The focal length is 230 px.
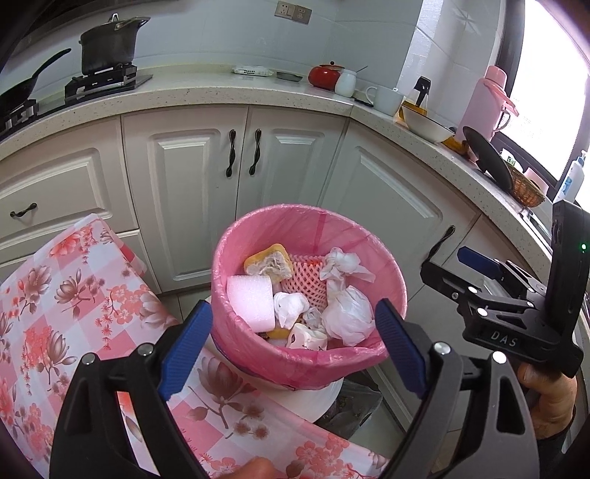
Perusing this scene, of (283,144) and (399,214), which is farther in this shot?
(283,144)

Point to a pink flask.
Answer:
(483, 100)

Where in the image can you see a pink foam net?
(306, 284)

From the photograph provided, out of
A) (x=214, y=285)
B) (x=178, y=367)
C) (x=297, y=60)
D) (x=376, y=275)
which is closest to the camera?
(x=178, y=367)

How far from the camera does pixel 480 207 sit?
30.6 centimetres

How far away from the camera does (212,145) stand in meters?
0.482

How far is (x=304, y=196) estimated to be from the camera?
753 mm

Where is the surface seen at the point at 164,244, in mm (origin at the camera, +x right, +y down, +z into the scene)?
(-396, 6, 618)

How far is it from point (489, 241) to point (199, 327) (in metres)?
0.479

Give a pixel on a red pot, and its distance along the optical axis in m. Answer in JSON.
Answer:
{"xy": [325, 76], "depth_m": 0.727}

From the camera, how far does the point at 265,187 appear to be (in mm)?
652

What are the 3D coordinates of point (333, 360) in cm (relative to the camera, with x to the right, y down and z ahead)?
(3.4, 10.2, 17.5)

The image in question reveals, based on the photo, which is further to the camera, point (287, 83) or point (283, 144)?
point (287, 83)

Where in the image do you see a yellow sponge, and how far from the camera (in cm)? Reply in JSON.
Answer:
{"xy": [269, 264], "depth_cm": 32.4}

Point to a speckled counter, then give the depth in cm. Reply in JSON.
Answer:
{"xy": [207, 92], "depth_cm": 35.9}

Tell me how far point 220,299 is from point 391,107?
0.731 metres

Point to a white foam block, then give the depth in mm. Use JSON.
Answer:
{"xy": [251, 302], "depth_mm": 293}

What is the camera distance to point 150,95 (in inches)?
11.99

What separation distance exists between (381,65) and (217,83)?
0.634 metres

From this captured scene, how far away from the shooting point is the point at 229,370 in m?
0.213

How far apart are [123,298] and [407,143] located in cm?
58.6

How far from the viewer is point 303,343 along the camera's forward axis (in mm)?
280

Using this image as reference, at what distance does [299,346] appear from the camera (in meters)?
0.282
